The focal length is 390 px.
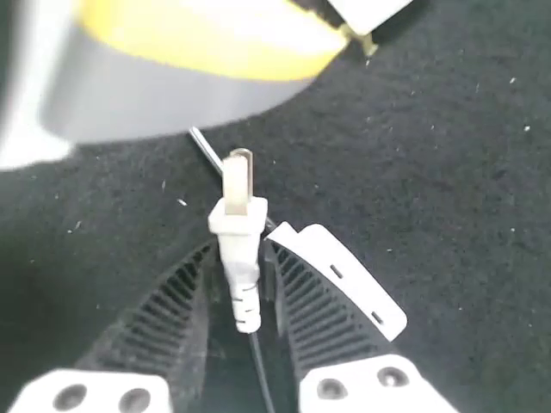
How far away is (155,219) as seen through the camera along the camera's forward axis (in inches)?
6.04

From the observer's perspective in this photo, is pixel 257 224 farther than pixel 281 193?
No

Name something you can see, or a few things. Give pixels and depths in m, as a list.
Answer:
- white two-prong plug [238, 226]: 0.113 m

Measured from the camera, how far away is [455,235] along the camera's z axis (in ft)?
0.529

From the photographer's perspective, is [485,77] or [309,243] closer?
[309,243]

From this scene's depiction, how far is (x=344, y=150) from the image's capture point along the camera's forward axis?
163 millimetres

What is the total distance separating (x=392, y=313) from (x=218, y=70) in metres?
0.113

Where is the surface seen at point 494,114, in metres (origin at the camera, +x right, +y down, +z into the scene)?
(0.097, -0.037, 0.170)

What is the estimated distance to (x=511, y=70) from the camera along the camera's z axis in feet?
0.571

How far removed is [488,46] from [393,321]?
12.9cm

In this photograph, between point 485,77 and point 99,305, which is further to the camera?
point 485,77

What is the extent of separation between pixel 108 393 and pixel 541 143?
18.7 centimetres

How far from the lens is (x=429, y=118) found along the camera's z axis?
0.168 m

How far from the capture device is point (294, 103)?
16.4 cm

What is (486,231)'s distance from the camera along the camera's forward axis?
162 mm

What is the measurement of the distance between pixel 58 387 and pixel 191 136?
0.106m

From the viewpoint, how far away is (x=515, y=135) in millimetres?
170

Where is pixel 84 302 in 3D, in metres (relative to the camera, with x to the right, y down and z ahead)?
(-0.070, 0.038, 0.148)
